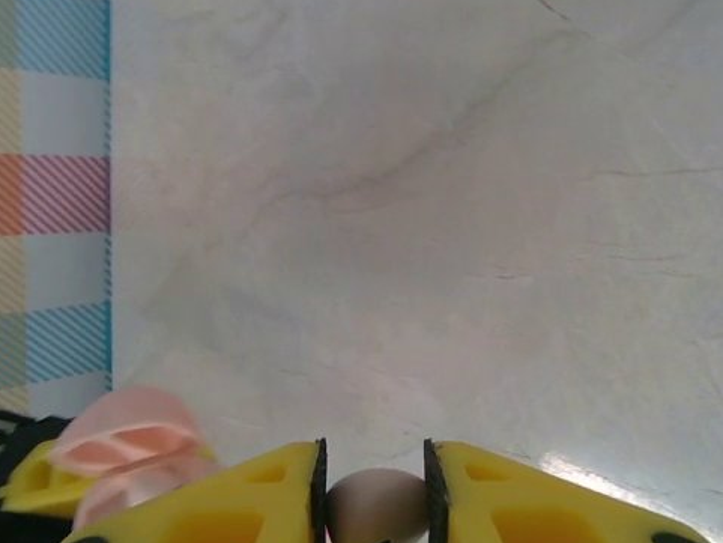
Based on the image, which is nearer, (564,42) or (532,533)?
(532,533)

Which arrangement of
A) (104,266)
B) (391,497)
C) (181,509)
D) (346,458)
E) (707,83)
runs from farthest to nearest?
(104,266) → (346,458) → (707,83) → (391,497) → (181,509)

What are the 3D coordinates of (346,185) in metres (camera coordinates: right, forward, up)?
(-0.009, 0.341, 0.050)

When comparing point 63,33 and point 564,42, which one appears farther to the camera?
point 63,33

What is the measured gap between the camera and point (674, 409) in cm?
21.5

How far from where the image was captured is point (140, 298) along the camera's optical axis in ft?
1.956

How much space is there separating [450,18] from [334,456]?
261 mm

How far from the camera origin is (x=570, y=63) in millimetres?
231

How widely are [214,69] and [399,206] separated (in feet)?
0.737

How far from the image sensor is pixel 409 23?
29.3 cm

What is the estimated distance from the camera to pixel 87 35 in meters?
0.644

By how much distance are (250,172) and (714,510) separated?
33.2cm

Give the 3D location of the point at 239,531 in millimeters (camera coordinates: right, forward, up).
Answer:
(-14, 71, -31)

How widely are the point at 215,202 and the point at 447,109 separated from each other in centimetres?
24.0

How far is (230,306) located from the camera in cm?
45.6

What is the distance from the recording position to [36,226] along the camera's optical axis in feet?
2.135

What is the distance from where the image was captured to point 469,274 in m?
0.279
